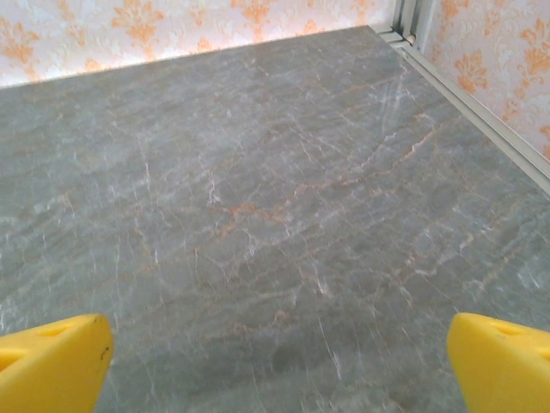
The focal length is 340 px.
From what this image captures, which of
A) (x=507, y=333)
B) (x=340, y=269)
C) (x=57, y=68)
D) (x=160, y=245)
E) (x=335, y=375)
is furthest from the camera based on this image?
(x=57, y=68)

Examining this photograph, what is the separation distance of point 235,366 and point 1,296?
0.153 meters

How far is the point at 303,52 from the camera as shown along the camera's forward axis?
388 mm

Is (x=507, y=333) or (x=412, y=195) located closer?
(x=507, y=333)

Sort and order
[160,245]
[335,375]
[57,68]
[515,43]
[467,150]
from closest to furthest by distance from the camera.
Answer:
[335,375], [160,245], [467,150], [515,43], [57,68]

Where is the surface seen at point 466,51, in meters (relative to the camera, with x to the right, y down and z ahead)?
(0.222, -0.180, 0.393)

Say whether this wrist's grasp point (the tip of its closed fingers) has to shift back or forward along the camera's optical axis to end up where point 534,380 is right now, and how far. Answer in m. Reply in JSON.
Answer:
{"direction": "back", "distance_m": 0.029}

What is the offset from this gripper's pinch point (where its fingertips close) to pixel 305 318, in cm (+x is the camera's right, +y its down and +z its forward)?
(1.4, 2.7, 8.8)

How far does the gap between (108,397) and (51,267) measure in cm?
9.9

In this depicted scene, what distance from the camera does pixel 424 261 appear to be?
20.0cm

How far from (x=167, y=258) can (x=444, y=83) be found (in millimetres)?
300

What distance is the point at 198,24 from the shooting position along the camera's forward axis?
41.4cm

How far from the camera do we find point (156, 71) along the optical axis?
38.1 centimetres

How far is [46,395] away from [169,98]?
315mm

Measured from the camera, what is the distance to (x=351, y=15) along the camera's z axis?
44.8 centimetres

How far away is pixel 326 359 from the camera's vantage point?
0.548 ft

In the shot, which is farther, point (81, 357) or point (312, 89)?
point (312, 89)

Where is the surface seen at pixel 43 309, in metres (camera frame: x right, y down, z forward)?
(-0.138, 0.062, 0.195)

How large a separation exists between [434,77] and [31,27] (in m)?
0.444

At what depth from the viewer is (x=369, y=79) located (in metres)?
0.340

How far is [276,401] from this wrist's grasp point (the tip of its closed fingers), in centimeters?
8.5

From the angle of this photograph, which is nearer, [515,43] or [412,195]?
[412,195]

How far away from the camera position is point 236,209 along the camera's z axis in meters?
0.236

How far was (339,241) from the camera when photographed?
0.213m

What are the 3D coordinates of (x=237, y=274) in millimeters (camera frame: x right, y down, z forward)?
(-25, 43, 202)

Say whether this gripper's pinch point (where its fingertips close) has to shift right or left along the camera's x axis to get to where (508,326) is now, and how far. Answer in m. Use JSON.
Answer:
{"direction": "right", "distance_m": 0.056}

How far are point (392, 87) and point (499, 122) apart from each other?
0.326 feet
